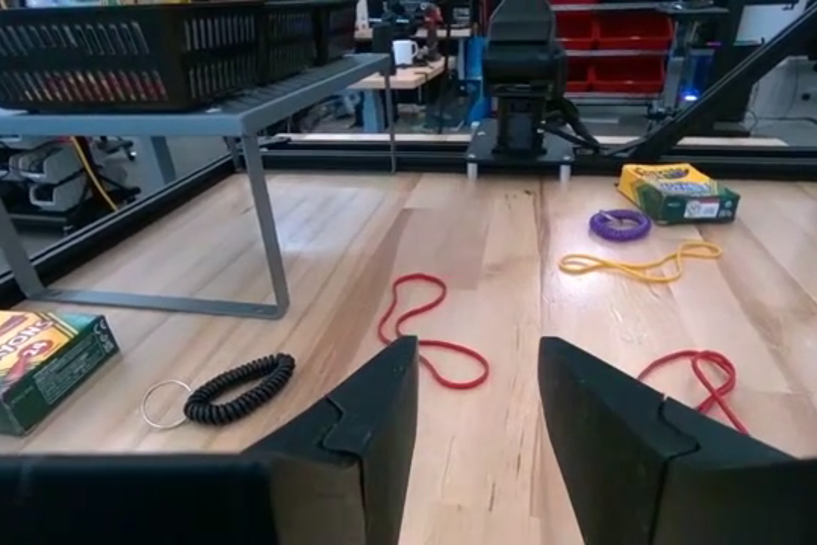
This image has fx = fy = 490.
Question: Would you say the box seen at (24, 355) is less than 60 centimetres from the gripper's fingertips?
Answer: yes

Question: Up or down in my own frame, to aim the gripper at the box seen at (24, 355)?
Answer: down

